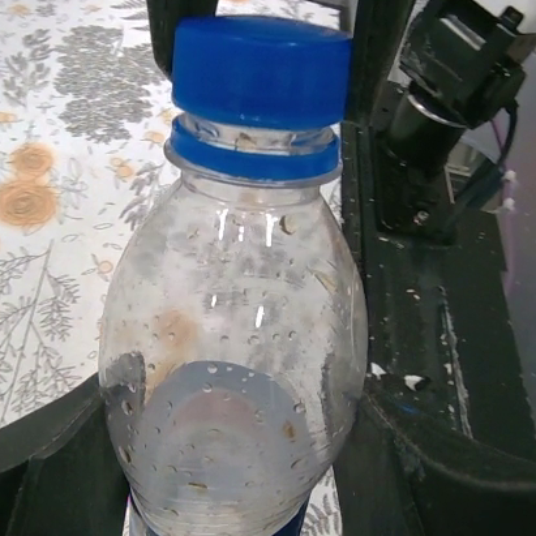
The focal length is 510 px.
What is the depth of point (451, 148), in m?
0.436
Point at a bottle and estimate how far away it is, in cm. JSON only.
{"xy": [236, 327], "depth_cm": 9.2}
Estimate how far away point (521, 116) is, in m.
0.553
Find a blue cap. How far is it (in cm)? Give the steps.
Position in the image: (253, 71)
Endpoints: (174, 64), (347, 79)
Apparent span = √((347 − 174)² + (79 − 64)²) = 174 px
Physical span ≈ 2.8 cm
Distance from the camera = focal length × physical span ÷ apparent span = 510 × 2.8 ÷ 174 = 8.2 cm
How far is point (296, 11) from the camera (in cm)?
56.5
